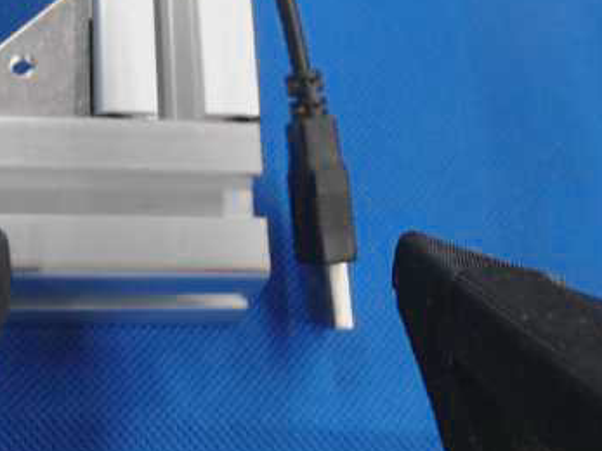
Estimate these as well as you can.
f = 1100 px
### Compared to the surface at [536, 320], how much farther from the lens is the surface at [521, 214] (cm)?
That's about 13.0cm.

### Guess how far the surface at [451, 13] is from the lens. Answer in cm.
Close to 25.7cm.

### Please tell me the depth of the surface at [448, 387] as seen from the camera. Answer in cm.
It's about 13.9cm away.

### Give an estimate of the distance between the surface at [56, 299] and the surface at [451, 13]. Answer in cm.
Close to 11.8cm.

### i need the depth for the surface at [458, 267]
Answer in cm.
About 13.4cm from the camera.

### So how far away from us is the surface at [304, 351] in this picture (cm)?
The depth is 21.7cm.

### Now find how far the surface at [304, 351] is from the surface at [521, 214]. Answer in cm.
The distance is about 5.9cm.

### Estimate the camera's range to the surface at [56, 299]. Answer in cm.
It's roughly 19.3cm from the lens.

